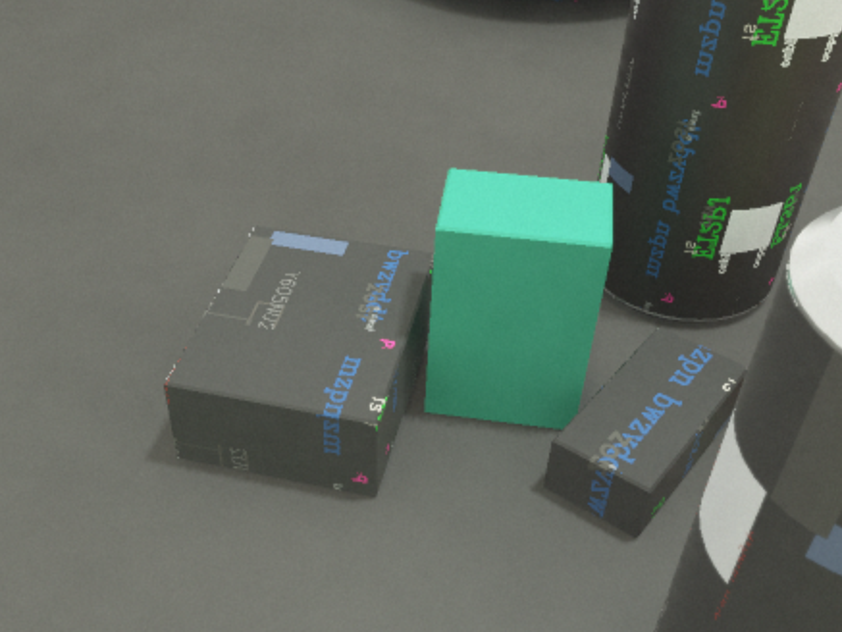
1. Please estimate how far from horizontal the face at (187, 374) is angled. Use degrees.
1
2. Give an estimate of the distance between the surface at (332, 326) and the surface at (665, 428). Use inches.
3.9
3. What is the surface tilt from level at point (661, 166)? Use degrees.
90
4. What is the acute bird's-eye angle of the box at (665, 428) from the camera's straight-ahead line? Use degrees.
35
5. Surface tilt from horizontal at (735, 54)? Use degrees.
90
